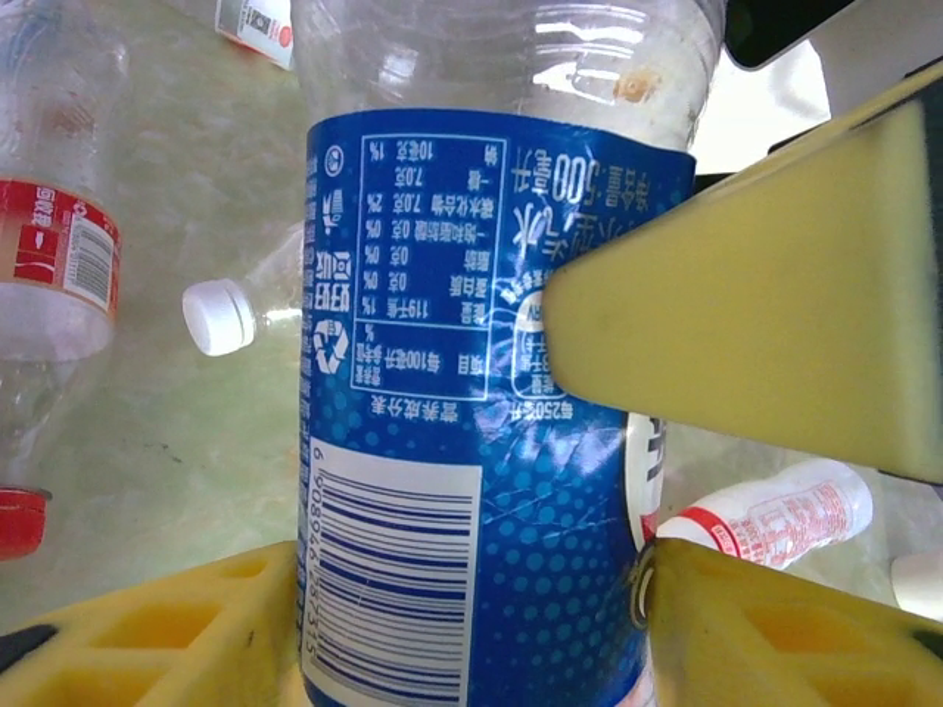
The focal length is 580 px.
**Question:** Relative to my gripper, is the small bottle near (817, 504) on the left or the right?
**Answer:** right

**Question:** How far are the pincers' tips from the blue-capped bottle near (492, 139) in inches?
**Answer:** about 2.4 inches

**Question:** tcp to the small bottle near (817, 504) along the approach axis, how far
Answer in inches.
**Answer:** about 7.8 inches

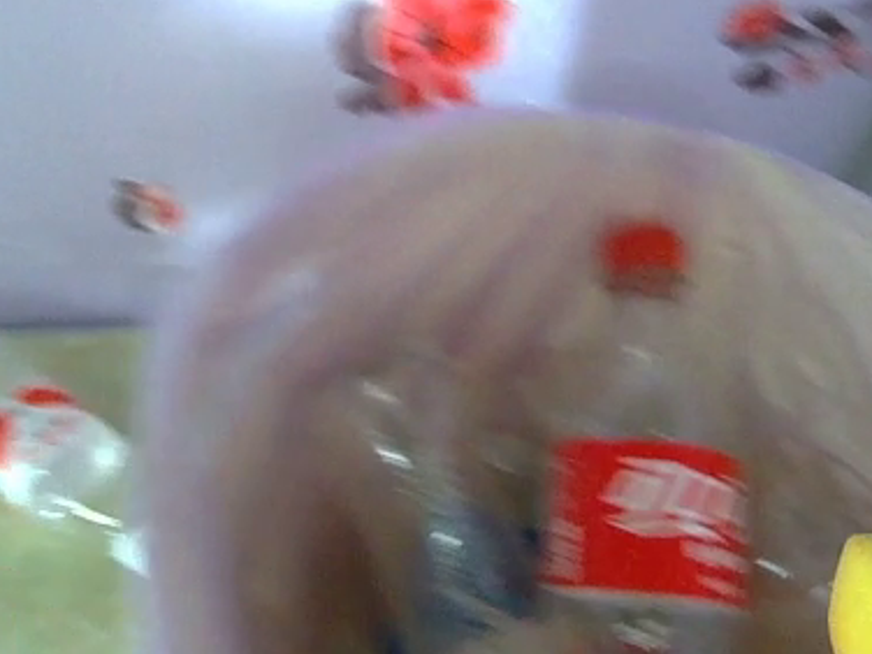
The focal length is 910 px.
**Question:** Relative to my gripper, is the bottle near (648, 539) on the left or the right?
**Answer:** right

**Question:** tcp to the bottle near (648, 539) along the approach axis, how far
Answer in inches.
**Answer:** about 5.5 inches

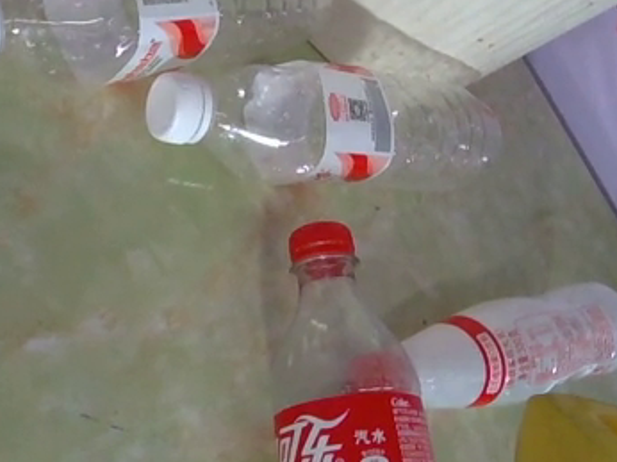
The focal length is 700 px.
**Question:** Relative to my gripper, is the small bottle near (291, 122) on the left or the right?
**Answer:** right

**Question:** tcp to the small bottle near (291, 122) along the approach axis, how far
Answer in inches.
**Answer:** about 9.1 inches

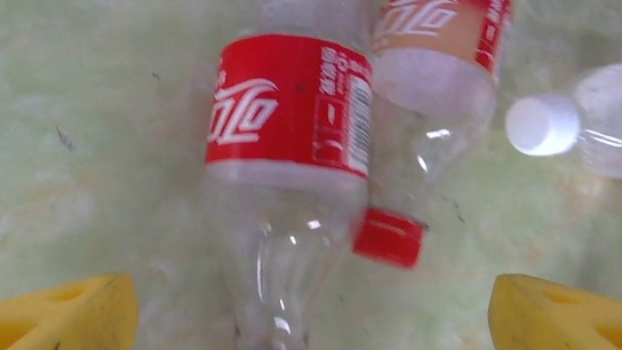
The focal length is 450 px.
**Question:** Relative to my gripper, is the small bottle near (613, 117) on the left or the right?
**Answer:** right

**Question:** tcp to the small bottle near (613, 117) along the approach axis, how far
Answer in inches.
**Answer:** about 5.3 inches

